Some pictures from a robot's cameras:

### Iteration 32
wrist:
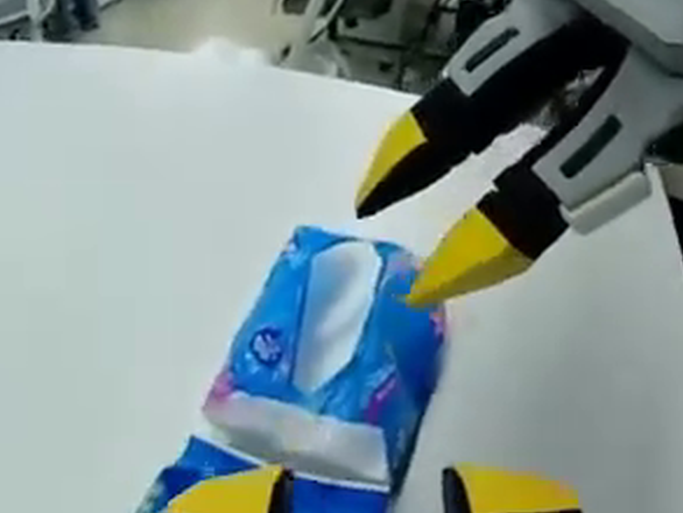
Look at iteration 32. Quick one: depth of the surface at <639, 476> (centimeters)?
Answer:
23.3 cm

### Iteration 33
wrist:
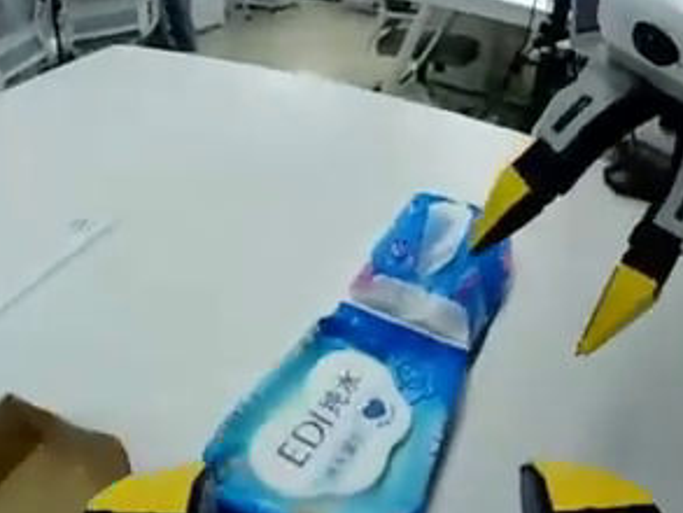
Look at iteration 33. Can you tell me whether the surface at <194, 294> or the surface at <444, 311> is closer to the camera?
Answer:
the surface at <444, 311>
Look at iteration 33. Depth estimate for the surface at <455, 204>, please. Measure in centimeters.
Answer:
40.3 cm
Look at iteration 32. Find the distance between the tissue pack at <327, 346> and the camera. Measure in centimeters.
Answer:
22.7 cm
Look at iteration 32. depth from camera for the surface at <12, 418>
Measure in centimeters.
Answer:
24.0 cm
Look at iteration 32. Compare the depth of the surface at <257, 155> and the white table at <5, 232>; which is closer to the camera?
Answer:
the white table at <5, 232>
